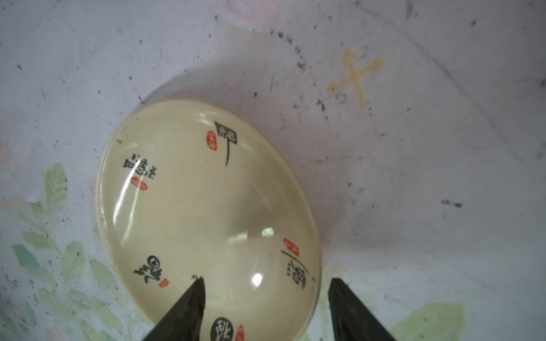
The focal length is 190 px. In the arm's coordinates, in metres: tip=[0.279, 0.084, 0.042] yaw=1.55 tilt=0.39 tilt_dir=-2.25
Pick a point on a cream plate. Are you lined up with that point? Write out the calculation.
Cream plate: at (203, 209)
Where the gripper would land: (276, 261)
Offset right in the image ≈ -0.051 m
Offset up in the image ≈ 0.025 m
Image right, in the arm's axes = (cos(yaw), sin(yaw)) = (cos(1.55), sin(1.55)) = (0.021, 1.000)
Image up, in the arm's axes = (-sin(yaw), cos(yaw)) = (-1.000, 0.021)
Move = offset right × image right + offset up × image up = -0.051 × (0.021, 1.000) + 0.025 × (-1.000, 0.021) = (-0.026, -0.050) m
Target = tip + move = (0.279, 0.084) + (-0.026, -0.050) = (0.253, 0.034) m
Length of the move = √((-0.026)² + (-0.050)²) = 0.056 m
Lined up (within 0.02 m)? 0.056 ≥ 0.02, so no
